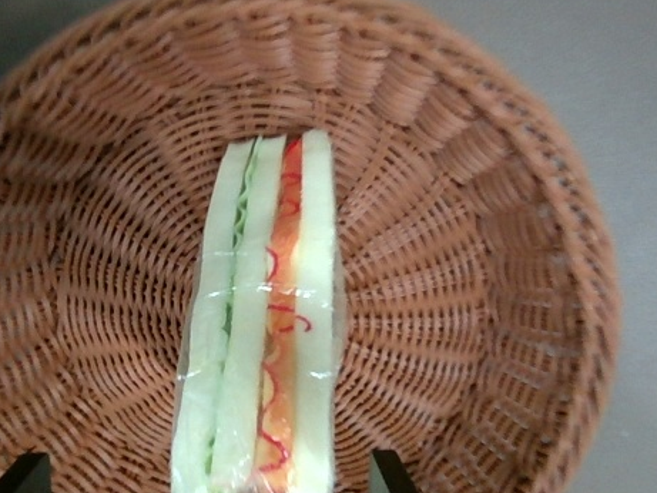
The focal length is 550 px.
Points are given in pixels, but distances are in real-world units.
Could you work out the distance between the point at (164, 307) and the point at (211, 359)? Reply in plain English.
Straight-line distance, the point at (164, 307) to the point at (211, 359): 0.074 m.

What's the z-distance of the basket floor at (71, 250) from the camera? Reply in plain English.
The picture puts the basket floor at (71, 250) at a depth of 0.256 m.

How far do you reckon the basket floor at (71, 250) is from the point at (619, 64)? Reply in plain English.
A string stretched from the basket floor at (71, 250) to the point at (619, 64) would measure 0.265 m.

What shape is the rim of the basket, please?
The rim of the basket is round.

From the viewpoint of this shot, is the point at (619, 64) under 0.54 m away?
yes

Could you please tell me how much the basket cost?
I'm sorry, but I can't tell the basket's price from the photo.

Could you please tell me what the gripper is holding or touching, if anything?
The gripper doesn't appear to be holding anything, as its jaws are open at the bottom edge of the photo.

